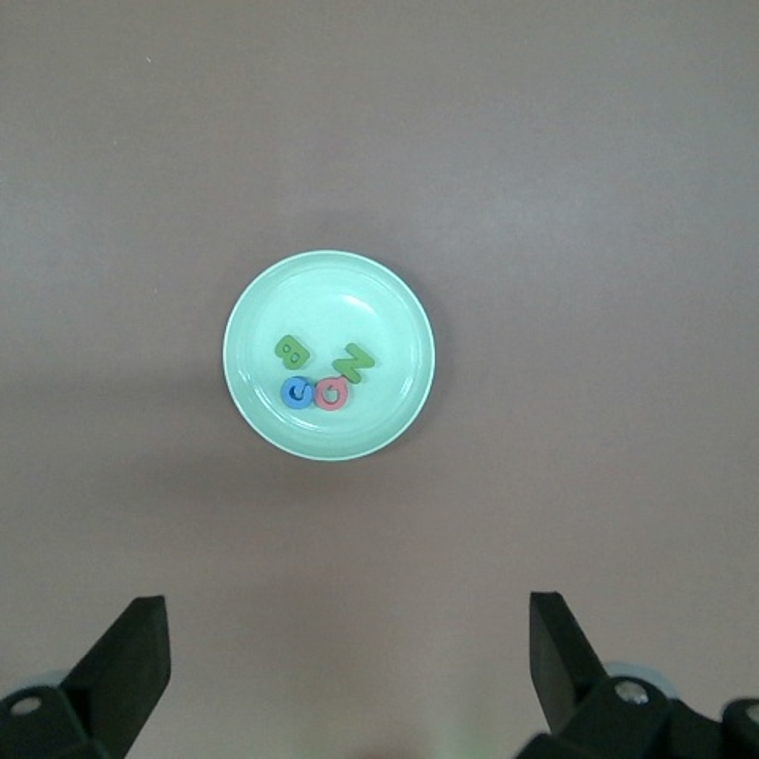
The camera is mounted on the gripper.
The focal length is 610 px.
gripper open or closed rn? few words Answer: Open, jaws wide apart
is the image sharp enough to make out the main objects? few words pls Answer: Yes, reasonably sharp
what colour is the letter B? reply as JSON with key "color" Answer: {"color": "green"}
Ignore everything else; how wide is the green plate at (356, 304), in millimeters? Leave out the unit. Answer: 199
